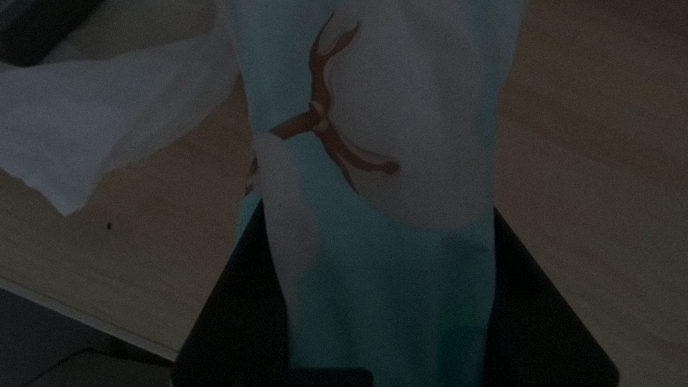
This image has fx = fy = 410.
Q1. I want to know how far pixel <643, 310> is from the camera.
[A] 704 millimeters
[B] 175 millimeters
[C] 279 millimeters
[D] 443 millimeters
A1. C

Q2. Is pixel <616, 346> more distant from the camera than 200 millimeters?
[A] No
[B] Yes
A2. B

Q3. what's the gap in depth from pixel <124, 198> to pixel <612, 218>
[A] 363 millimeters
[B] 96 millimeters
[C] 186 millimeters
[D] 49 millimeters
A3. D

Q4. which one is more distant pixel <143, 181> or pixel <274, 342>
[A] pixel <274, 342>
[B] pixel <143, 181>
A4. B

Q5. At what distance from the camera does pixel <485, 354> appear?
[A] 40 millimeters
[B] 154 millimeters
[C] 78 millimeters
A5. C

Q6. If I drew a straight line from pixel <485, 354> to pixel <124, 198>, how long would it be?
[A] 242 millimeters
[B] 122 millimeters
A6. A

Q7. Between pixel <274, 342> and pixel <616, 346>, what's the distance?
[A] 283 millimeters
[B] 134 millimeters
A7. A

